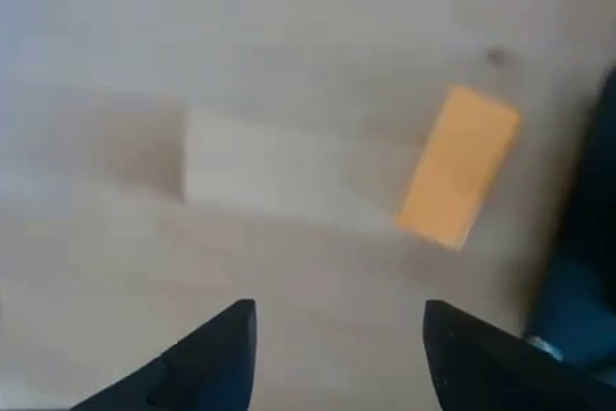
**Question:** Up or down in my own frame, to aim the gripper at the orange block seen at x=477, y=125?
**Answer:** Up

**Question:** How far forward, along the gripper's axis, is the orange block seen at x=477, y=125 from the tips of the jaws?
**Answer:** 3.5 inches

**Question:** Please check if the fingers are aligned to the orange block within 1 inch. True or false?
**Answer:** False

